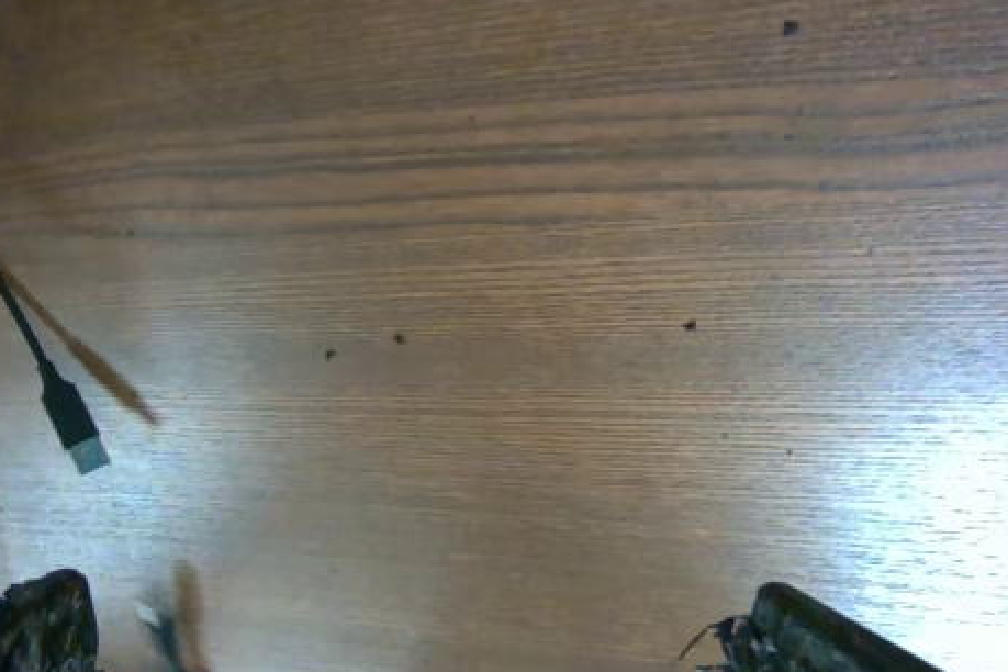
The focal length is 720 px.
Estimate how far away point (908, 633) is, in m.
0.245
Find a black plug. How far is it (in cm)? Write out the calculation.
Position in the image: (64, 405)
Endpoints: (44, 365), (96, 469)
Size in the image = sqrt((96 - 44)**2 + (469 - 365)**2) = 116 px
Real size ~ 5.2 cm
Distance from the camera = focal length * real size / size in the image = 720 * 5.2 / 116 = 32.3 cm
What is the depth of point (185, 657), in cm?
35.3
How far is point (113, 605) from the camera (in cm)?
35.3
